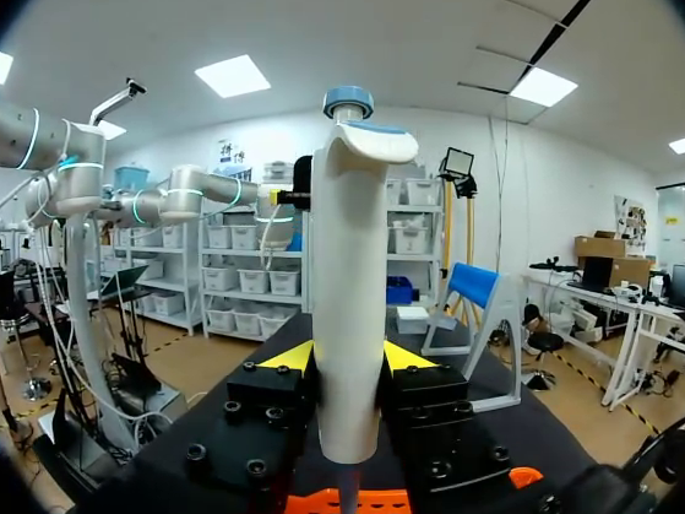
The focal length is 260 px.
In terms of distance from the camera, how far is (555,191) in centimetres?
238.7

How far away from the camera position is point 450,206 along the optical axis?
6.537 feet

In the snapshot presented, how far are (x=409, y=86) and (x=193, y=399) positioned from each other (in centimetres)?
325.7

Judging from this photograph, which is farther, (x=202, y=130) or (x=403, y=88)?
(x=202, y=130)

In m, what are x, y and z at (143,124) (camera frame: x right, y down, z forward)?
(-2.776, -1.801, 2.434)

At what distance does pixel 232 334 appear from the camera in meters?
2.40

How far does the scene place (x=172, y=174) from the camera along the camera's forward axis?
0.68 metres

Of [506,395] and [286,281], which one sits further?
[286,281]

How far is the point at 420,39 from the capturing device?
1.40m

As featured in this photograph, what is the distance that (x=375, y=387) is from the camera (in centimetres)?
8.4

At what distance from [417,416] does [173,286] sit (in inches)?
123.38

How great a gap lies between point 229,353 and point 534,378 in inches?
104.50

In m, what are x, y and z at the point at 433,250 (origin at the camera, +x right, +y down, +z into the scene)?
(0.911, -0.060, 2.495)

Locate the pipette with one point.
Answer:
[347,270]

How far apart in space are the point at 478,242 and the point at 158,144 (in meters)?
4.66

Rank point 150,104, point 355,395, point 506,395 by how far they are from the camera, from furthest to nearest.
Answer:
point 150,104 > point 506,395 > point 355,395

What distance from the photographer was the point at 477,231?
8.358 feet

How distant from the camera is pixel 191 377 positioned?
1632 mm
